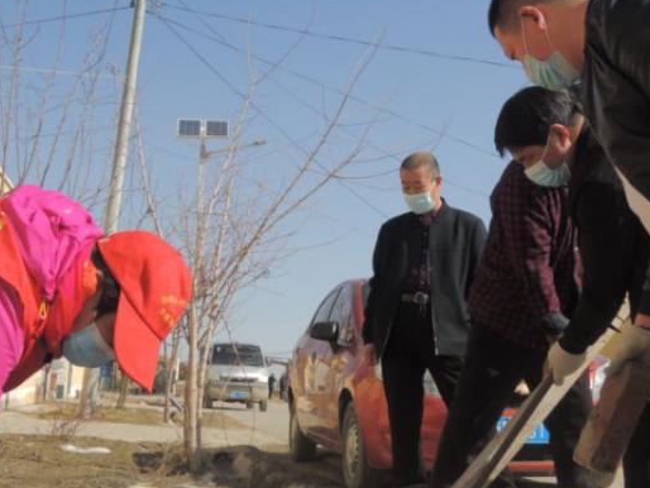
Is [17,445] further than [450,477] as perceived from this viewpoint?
Yes

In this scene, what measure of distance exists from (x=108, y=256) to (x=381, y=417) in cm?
397

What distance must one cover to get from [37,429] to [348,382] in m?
4.03

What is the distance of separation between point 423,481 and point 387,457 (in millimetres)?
1378

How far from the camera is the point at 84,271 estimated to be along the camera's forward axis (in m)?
2.29

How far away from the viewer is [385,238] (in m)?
5.16

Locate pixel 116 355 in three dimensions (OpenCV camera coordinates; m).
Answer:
(-0.47, 0.25, 2.21)

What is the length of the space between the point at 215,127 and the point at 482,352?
9404 millimetres

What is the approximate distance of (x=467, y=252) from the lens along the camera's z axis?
4987 millimetres

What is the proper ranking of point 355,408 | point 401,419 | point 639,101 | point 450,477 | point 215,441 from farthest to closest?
point 215,441, point 355,408, point 401,419, point 450,477, point 639,101

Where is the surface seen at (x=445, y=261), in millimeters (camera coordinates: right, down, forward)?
(607, 86, 4922)

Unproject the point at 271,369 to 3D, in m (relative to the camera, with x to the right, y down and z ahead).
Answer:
(-1.61, 3.78, 29.49)

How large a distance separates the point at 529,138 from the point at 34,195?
2081 millimetres

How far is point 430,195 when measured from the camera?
16.8 ft

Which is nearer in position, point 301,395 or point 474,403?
point 474,403

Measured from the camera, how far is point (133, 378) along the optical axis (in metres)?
2.18

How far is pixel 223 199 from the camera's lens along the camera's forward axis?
6.56 m

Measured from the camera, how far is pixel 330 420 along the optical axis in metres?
6.93

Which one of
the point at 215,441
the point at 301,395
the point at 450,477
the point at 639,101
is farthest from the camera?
the point at 215,441

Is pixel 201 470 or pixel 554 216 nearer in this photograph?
pixel 554 216

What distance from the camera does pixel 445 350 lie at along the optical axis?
4.79 metres

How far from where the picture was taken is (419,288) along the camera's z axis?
501 cm

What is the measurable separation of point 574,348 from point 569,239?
120 centimetres
